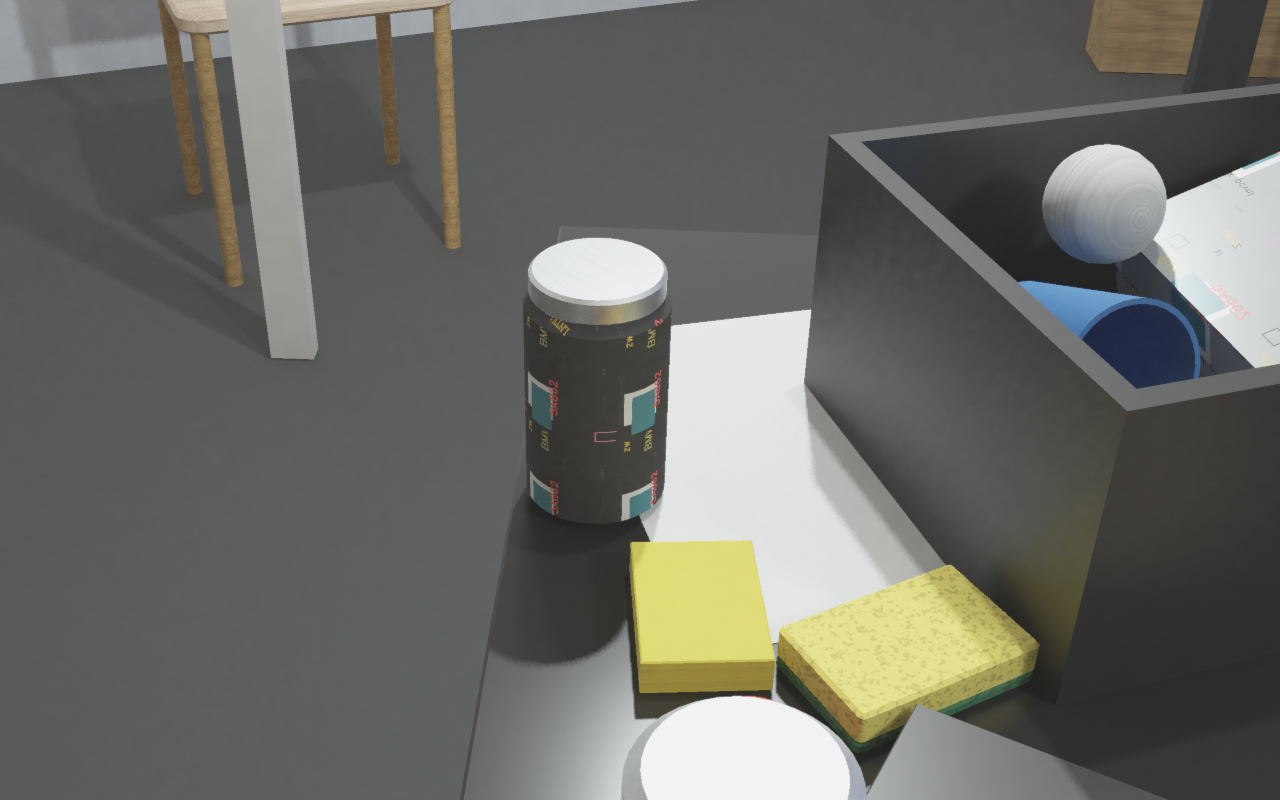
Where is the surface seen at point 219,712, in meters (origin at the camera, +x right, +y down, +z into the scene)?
(-0.469, 0.349, 1.659)

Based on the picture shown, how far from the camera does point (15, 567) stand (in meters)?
1.859

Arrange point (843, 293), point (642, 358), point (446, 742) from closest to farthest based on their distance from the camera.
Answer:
point (642, 358), point (843, 293), point (446, 742)

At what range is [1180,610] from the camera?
2.315 ft

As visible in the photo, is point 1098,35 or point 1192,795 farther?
point 1098,35

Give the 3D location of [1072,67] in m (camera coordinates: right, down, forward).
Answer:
(0.999, -0.768, 3.433)

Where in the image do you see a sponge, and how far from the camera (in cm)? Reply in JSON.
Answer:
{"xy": [904, 655], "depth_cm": 70.5}

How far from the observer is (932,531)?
0.810 metres

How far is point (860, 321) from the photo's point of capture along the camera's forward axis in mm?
856

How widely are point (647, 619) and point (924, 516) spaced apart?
181 millimetres

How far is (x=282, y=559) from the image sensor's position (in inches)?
74.19

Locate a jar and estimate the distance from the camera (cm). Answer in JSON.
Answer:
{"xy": [596, 379], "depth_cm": 76.3}

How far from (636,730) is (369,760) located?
984mm

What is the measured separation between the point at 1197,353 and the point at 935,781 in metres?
0.266

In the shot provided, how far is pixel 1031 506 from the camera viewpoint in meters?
0.707

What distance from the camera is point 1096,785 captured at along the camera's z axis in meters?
0.643

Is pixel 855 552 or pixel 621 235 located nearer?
pixel 855 552

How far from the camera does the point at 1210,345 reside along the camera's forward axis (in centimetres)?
80.8

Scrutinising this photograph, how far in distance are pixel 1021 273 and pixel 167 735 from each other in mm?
1117
